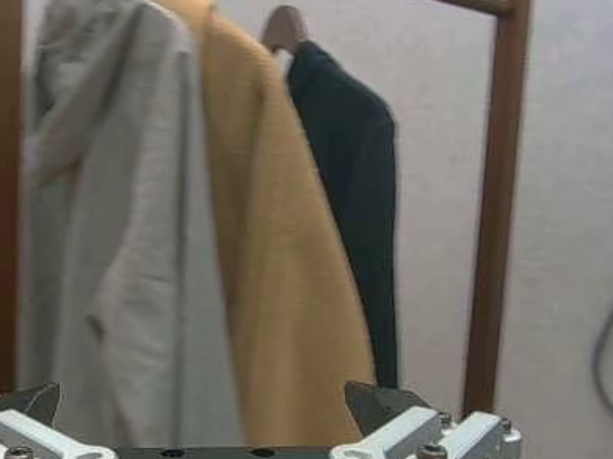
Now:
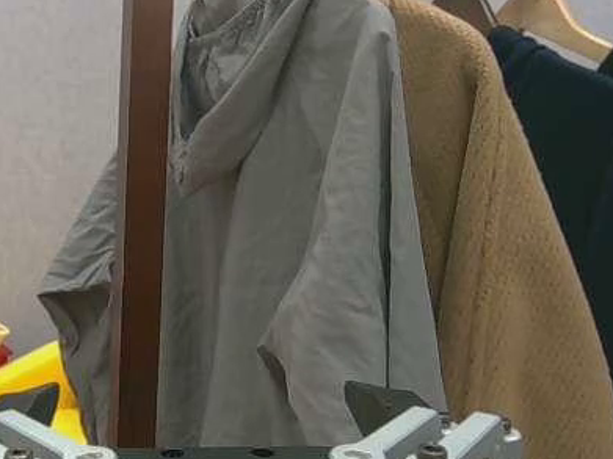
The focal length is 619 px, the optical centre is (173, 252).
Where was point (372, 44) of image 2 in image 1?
[175, 61]
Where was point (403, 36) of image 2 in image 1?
[213, 52]
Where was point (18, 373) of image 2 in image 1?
out of view
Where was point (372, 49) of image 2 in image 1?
[175, 65]
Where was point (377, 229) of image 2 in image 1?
[174, 213]
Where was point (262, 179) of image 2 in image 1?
[97, 172]
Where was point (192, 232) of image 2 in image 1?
[47, 221]
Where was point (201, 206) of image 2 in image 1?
[53, 196]
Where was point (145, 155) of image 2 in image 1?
out of view
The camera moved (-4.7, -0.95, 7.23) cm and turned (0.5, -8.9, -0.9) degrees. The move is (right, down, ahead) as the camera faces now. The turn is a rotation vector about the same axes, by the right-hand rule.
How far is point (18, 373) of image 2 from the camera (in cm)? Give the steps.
Same point in image 1: out of view, so can't triangulate
Depth ≈ 178.9 cm
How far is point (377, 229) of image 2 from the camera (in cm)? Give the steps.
Same point in image 1: (174, 213)
Lens distortion: small
Corrected for the turn = (174, 213) rotated by (-0.5, 8.9, 0.9) degrees = (272, 219)
Shift in x = 272 − 377 = -105 px
Pixels from centre = 272 − 173 = 99 px
Depth = (focal length × move right − pixels from centre × move ahead) ÷ shift = (619 × (-4.7) − 99 × 7.23) ÷ (-105) = (-2909.3 − 715.77) ÷ (-105) = -3625.07 ÷ (-105) = 34.5 cm
